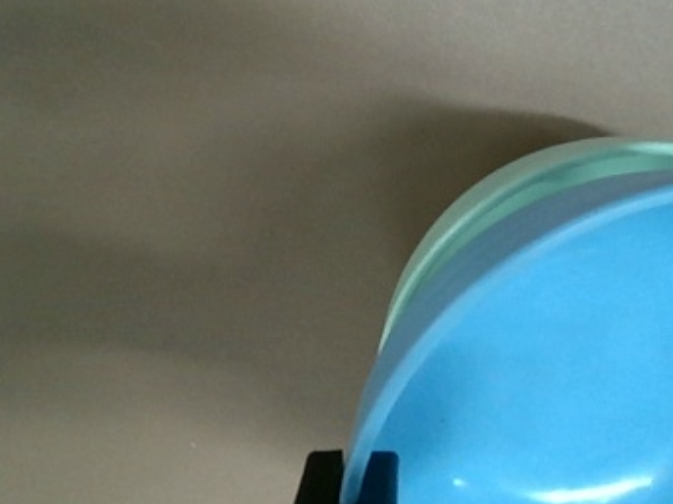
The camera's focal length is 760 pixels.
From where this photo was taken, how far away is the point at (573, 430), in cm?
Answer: approximately 19.3 centimetres
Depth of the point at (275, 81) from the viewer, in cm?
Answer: approximately 22.1 centimetres
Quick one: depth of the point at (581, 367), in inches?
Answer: approximately 7.5 inches
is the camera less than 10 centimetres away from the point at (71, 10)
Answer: no
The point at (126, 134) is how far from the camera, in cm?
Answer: approximately 22.6 centimetres
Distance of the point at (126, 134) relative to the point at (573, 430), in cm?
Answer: approximately 15.0 centimetres
